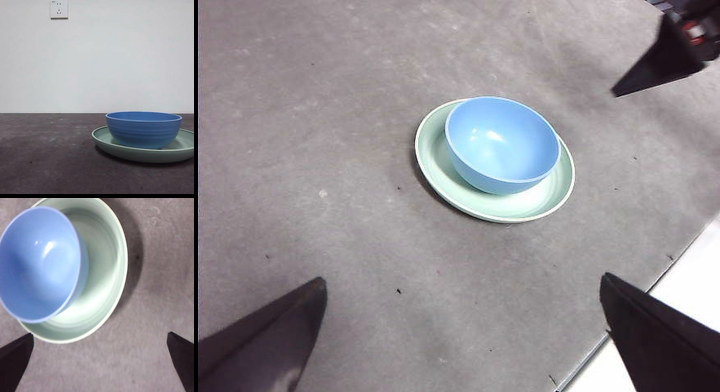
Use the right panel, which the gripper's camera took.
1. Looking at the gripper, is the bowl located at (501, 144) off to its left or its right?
right
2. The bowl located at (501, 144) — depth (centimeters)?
48.0
